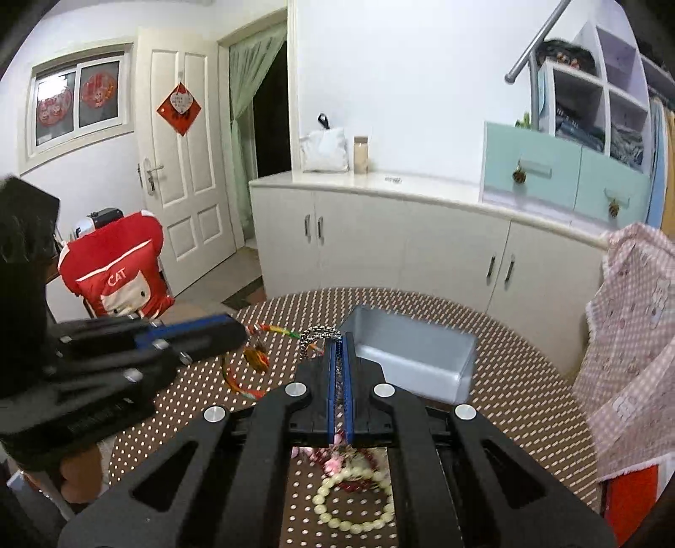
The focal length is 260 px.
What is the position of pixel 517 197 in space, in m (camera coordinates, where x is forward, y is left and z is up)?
(0.712, -0.620, 0.269)

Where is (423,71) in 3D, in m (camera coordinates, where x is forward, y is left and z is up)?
(0.911, -0.413, 0.973)

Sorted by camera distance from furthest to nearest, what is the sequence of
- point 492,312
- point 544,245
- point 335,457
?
point 492,312
point 544,245
point 335,457

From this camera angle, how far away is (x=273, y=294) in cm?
144.9

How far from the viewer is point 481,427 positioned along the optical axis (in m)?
0.058

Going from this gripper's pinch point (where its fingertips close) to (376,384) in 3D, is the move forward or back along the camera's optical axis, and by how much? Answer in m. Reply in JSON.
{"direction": "back", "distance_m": 0.046}

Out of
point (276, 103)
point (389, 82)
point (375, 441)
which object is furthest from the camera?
point (276, 103)

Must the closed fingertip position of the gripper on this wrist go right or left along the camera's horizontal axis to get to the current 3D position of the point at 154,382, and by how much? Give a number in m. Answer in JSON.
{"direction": "left", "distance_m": 0.068}

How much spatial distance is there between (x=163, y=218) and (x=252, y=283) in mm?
800

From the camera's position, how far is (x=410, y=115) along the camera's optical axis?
105.9 cm

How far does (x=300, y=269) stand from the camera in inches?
49.03

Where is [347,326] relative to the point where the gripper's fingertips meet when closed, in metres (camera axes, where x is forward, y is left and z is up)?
(0.150, -0.011, -0.018)

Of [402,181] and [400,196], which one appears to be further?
[402,181]

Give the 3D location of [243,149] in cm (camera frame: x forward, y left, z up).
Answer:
(206.3, 83.9, 113.8)

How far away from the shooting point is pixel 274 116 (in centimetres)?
184.2

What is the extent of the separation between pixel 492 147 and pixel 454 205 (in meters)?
0.254

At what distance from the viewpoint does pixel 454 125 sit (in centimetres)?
98.0

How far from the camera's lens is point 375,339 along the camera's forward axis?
307 millimetres

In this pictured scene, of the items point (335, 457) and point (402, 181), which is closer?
point (335, 457)

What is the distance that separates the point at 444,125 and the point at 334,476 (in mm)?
1306

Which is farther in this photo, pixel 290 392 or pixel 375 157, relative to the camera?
pixel 375 157

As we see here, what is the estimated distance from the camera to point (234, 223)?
219.6 cm

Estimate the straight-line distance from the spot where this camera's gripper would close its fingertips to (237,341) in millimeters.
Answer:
54

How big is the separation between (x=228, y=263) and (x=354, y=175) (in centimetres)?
138.9

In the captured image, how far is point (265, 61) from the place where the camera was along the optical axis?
1.411m

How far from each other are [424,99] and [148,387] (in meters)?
1.356

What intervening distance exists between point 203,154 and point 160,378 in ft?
6.873
